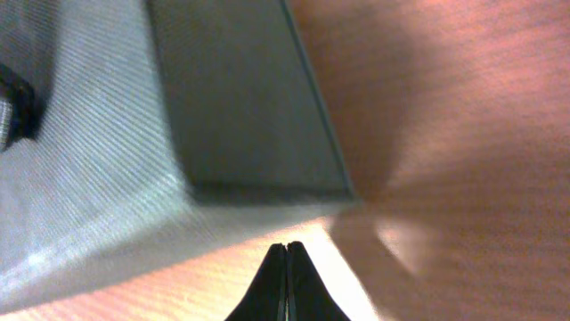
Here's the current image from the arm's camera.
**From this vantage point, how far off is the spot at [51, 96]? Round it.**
Depth: 6 centimeters.

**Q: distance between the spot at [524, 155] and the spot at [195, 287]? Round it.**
15 centimeters

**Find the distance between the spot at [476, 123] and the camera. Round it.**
Estimated at 9 centimeters.

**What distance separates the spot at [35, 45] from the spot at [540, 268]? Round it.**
My estimate is 14 centimeters.

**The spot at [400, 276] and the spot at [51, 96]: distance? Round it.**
About 11 centimeters apart.

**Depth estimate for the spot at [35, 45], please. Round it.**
Approximately 7 centimeters.

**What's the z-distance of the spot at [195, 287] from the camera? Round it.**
Roughly 15 centimeters.

